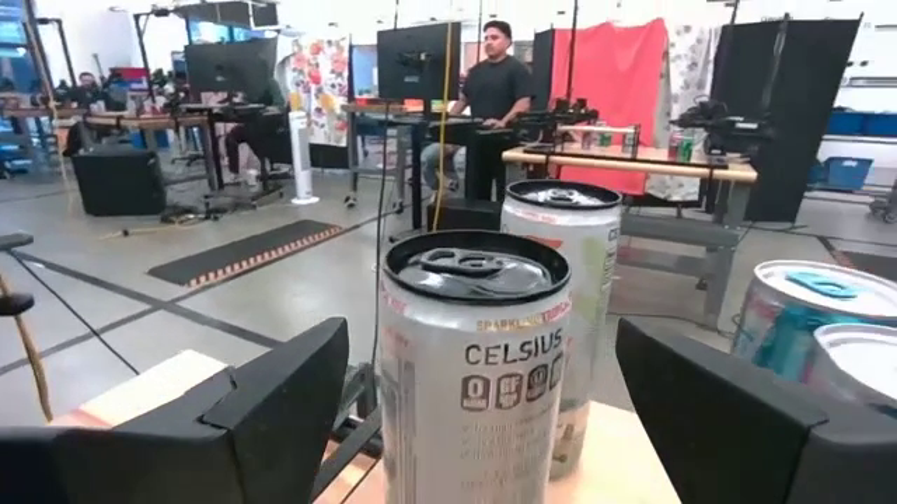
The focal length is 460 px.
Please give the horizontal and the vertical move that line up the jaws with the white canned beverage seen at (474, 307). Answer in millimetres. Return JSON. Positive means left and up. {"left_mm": 3, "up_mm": 1}
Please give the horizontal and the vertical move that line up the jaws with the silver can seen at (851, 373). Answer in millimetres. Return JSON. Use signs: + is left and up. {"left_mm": -96, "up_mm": -15}
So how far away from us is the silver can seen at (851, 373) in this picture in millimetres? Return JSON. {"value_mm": 118}
